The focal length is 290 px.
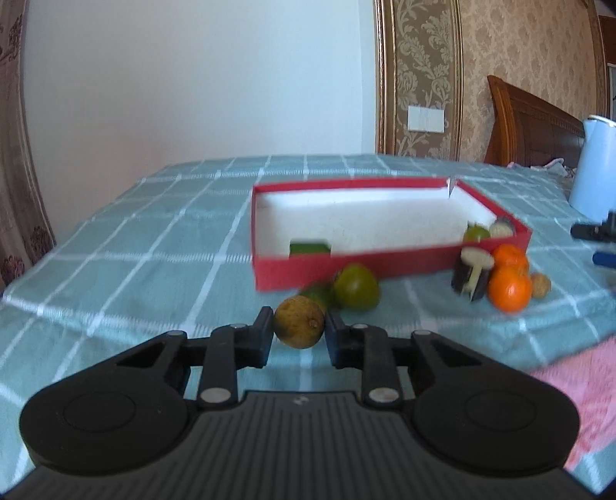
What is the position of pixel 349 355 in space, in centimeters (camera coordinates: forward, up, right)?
(9.6, -4.0, 1.8)

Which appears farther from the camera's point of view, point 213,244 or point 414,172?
point 414,172

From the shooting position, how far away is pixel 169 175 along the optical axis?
0.590 meters

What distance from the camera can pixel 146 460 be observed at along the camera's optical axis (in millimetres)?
35

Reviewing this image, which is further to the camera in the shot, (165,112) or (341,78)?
(341,78)

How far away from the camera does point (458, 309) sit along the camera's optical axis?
20.7cm

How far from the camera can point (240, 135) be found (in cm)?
85.0

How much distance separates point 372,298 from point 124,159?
0.895 m

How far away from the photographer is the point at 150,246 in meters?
0.308

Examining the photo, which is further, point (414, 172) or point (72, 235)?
point (414, 172)

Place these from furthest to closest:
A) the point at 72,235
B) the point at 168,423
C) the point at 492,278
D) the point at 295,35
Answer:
1. the point at 295,35
2. the point at 72,235
3. the point at 492,278
4. the point at 168,423

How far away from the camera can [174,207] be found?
1.339ft

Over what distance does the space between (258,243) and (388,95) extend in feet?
2.548

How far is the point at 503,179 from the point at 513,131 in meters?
0.674

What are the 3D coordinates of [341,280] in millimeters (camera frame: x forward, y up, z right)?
(206, -27, 30)

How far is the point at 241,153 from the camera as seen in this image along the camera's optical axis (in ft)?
2.874

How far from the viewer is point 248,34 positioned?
0.706m

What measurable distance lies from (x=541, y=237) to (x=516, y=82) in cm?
128.2

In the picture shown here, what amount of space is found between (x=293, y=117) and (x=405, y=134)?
39.1 cm

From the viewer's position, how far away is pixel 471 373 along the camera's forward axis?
62 mm

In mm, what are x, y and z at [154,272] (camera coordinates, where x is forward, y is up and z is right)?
(261, -29, -146)

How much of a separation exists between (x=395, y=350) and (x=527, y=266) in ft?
0.730

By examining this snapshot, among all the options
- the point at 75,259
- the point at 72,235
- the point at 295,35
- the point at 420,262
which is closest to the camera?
the point at 420,262
